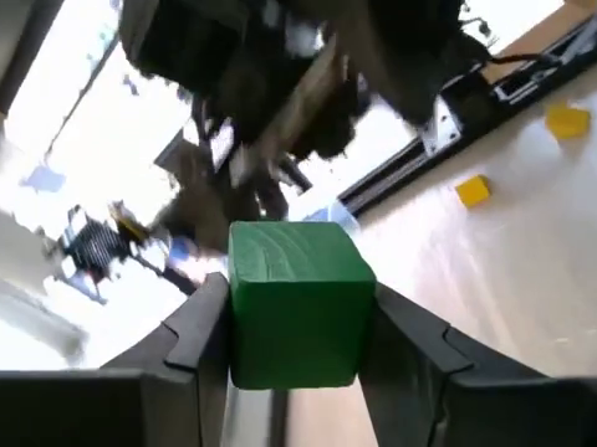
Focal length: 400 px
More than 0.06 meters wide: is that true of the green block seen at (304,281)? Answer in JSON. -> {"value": false}
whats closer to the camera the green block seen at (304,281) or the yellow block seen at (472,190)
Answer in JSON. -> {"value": "green block"}
